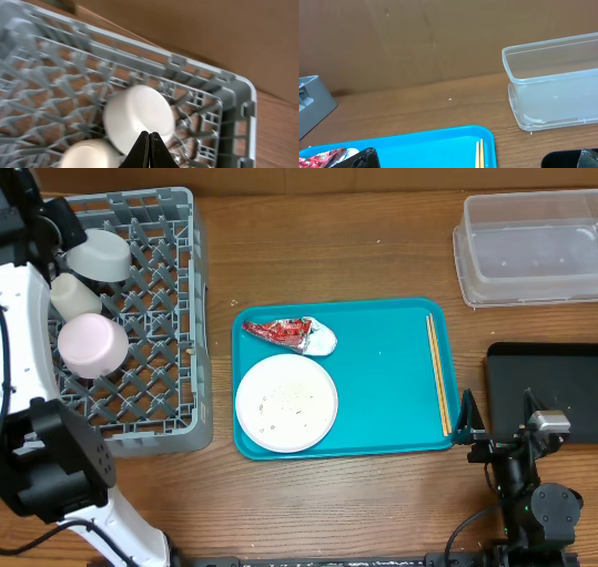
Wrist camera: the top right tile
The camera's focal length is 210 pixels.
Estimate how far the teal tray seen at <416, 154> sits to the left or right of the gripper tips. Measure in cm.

left by 11.0 cm

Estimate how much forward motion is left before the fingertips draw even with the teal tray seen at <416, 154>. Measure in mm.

about 209 mm

